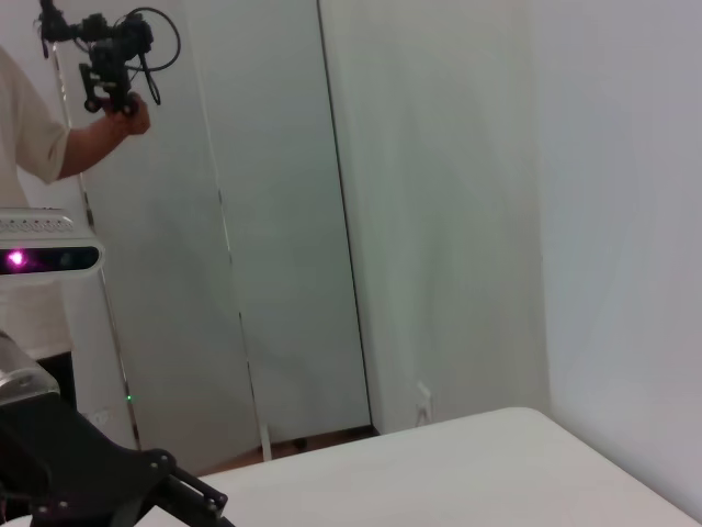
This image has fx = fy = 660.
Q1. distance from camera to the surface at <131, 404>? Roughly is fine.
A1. about 192 cm

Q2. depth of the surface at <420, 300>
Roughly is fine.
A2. about 132 cm

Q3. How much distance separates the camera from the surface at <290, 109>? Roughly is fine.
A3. about 175 cm

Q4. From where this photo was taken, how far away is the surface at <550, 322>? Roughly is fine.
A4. about 80 cm

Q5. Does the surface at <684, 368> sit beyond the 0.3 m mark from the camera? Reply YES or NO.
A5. YES

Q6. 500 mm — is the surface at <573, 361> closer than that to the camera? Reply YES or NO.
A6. NO

